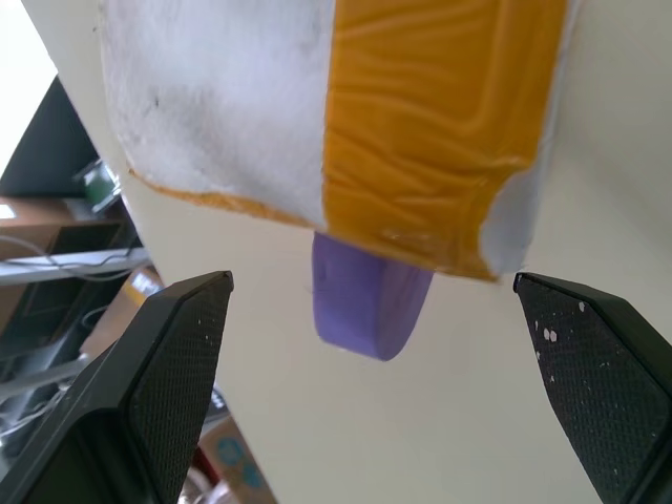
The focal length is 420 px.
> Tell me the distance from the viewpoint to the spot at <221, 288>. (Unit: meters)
about 0.096m
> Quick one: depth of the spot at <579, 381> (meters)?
about 0.079m
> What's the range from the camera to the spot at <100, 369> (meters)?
about 0.063m
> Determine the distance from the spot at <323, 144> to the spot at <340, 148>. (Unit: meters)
about 0.004m
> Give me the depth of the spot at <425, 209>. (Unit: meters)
about 0.070m
